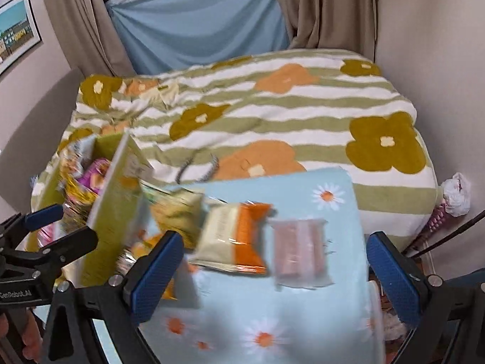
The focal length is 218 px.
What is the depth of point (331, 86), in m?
0.846
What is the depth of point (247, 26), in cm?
123.7
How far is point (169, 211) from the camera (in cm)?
26.6
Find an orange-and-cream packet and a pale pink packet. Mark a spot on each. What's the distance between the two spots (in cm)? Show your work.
Orange-and-cream packet: pixel (234, 236), depth ≈ 26.8 cm
Pale pink packet: pixel (299, 251), depth ≈ 26.8 cm
Gap across the image ≈ 8.6 cm
Depth gap = 26.8 − 26.8 = 0.0 cm
Total distance = √(gap across the image² + depth gap²) = √(8.6² + 0.0²) = 8.6 cm
